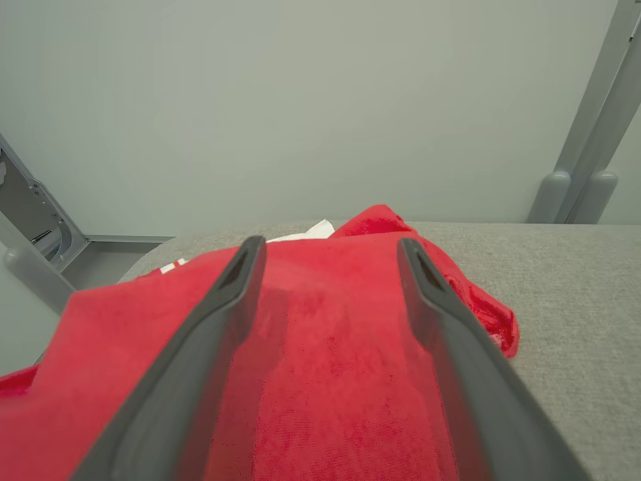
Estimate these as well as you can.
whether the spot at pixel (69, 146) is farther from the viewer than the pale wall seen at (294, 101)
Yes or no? yes
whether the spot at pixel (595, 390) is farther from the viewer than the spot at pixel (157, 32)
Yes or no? no
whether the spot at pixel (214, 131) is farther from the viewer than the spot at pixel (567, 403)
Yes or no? yes
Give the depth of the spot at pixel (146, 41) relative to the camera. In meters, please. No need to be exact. 0.43m
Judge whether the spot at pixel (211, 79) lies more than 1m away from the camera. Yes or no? no
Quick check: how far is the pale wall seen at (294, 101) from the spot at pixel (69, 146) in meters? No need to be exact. 0.44m
